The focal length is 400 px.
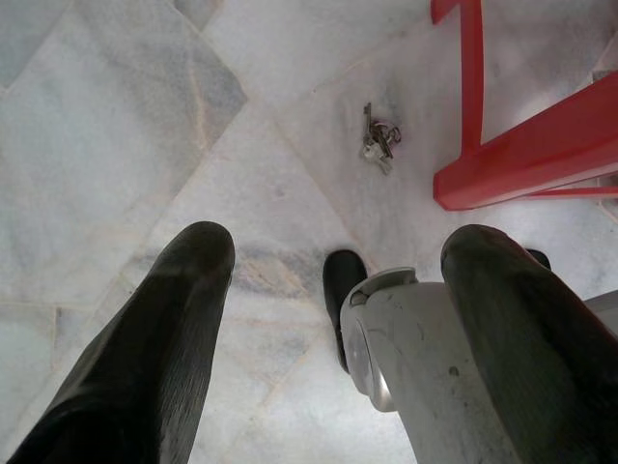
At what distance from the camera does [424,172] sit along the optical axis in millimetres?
623

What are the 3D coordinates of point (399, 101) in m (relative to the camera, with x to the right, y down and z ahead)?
(0.144, -0.213, 0.619)

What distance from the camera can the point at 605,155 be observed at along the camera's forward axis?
0.928ft

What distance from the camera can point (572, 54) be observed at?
0.60 m

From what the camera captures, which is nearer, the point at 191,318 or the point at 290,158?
the point at 191,318

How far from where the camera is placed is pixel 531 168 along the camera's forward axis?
1.216 ft

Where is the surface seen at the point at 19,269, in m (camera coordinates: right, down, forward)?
(-0.492, 0.056, 0.666)

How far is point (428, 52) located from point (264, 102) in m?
0.27

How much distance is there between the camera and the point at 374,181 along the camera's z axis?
629 mm

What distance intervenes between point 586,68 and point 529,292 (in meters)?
0.72

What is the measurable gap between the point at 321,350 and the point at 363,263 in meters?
0.16

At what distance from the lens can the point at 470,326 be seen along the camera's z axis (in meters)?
0.08

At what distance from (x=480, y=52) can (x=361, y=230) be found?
29.7 centimetres

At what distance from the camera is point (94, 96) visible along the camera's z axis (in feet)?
2.12

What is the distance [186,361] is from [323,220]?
575 mm

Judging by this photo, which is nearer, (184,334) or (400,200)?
(184,334)

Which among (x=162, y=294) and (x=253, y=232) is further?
(x=253, y=232)

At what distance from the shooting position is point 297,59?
62.3 centimetres

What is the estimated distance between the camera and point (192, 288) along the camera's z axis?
0.07 meters

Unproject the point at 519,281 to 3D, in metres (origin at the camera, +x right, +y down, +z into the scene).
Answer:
(0.040, 0.009, 0.075)

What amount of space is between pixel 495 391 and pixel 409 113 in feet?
1.98
